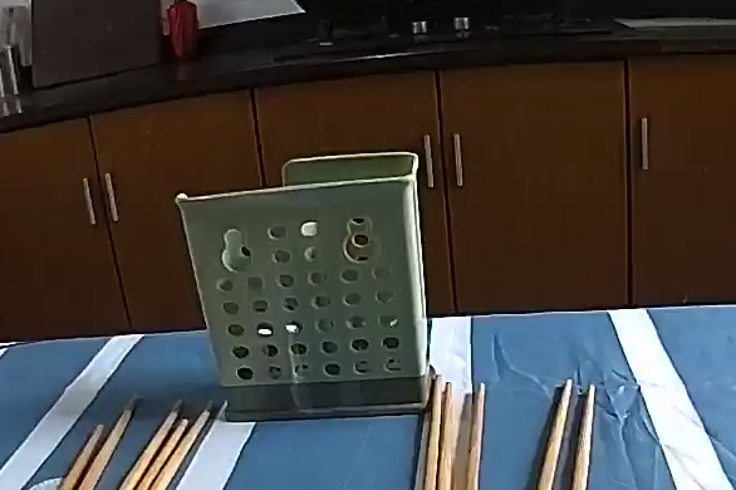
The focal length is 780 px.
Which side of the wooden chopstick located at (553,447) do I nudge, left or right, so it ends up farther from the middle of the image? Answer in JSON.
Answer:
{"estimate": "left"}
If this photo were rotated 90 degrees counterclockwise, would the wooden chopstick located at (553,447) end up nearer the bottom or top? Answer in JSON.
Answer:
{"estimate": "top"}
